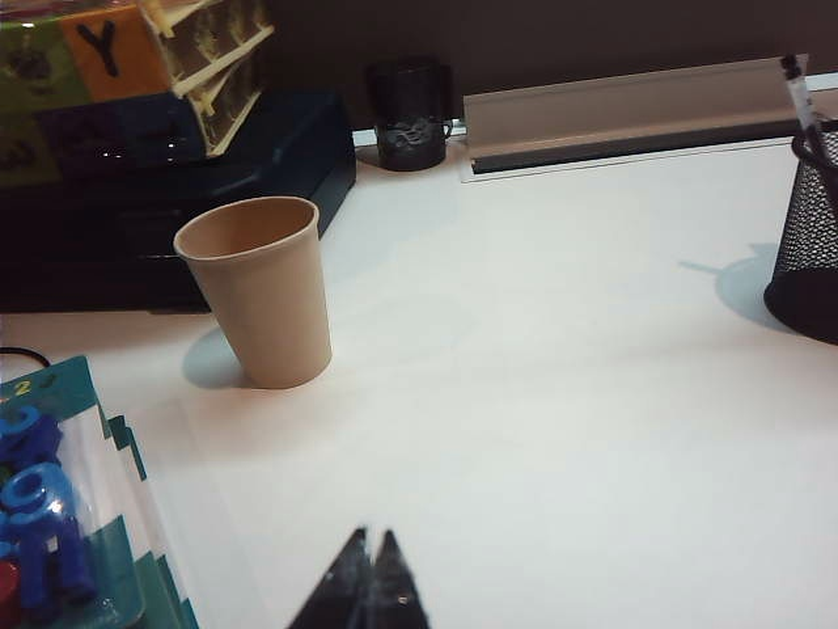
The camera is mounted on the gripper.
how far to the cup at (258, 288) from the fingertips
Give it in inches. Reply in plain English.
Approximately 9.0 inches.
The gripper needs to line up with the container at (808, 236); what side-to-side move does that take? Give it in inches. Reply in plain English.
Approximately 8.3 inches right.
